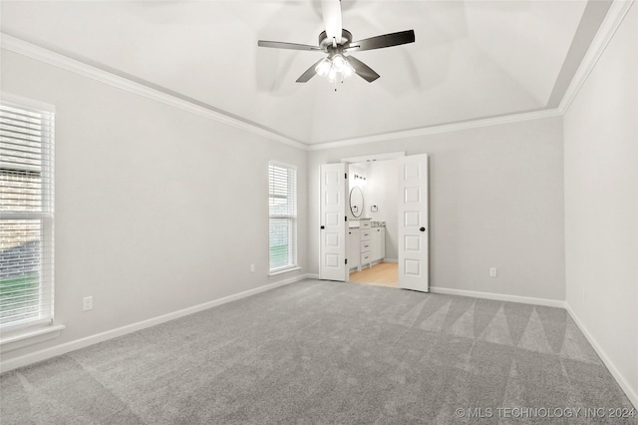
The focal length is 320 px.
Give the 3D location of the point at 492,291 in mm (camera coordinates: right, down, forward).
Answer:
(2459, 1120, 4473)

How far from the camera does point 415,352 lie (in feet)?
8.86

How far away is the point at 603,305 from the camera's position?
8.30 ft

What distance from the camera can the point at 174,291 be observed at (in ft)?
12.1

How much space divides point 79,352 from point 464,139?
5.21 meters

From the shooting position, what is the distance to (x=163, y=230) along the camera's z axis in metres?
3.57

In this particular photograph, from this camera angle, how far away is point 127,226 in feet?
10.6

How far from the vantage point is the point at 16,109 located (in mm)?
2527

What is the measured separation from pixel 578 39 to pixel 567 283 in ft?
9.29

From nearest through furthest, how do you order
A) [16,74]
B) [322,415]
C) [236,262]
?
1. [322,415]
2. [16,74]
3. [236,262]

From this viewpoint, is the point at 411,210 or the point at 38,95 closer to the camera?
the point at 38,95

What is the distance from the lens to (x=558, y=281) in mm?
4082

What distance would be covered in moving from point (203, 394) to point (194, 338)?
3.50 feet

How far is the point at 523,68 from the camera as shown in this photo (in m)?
3.53

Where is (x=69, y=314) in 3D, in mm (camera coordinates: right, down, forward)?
(-2192, 897, 2777)

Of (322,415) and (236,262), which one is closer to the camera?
(322,415)

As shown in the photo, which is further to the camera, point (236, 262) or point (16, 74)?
point (236, 262)

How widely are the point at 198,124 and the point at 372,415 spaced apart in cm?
363

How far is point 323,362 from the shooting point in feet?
8.25

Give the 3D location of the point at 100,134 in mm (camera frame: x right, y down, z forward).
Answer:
(-2086, -746, 3016)

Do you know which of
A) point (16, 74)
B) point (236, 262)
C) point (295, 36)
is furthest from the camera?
point (236, 262)

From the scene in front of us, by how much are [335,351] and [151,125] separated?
3.01 meters

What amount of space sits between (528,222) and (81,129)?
5.26 meters
